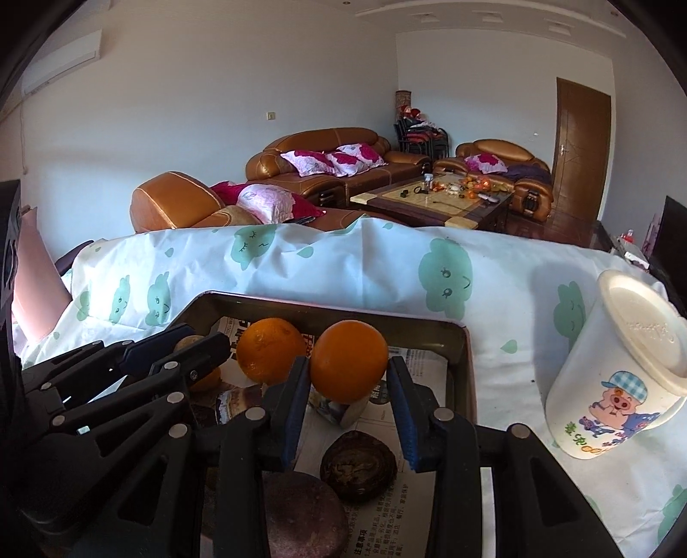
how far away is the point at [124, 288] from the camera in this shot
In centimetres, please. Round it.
around 25 centimetres

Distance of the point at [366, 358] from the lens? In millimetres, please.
around 111 millimetres

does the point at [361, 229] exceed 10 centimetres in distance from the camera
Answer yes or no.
yes

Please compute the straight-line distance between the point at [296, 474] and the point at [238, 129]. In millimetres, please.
around 2810 millimetres

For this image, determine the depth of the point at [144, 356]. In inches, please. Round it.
around 4 inches

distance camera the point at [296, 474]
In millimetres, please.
around 91 millimetres

